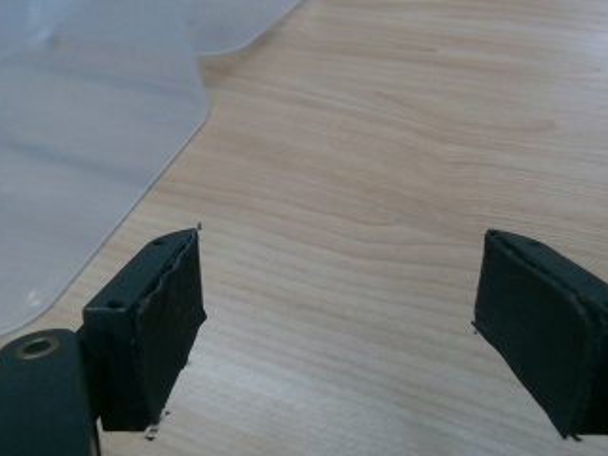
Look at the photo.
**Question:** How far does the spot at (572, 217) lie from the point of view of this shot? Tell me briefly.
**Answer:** Estimated at 7.2 in.

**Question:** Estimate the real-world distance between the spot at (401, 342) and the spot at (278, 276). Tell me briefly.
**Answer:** Somewhere around 2.2 in.

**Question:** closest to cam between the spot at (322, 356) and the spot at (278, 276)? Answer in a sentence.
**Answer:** The spot at (322, 356) sits closer.

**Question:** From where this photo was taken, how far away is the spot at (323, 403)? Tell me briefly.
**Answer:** About 5.5 in from the camera.

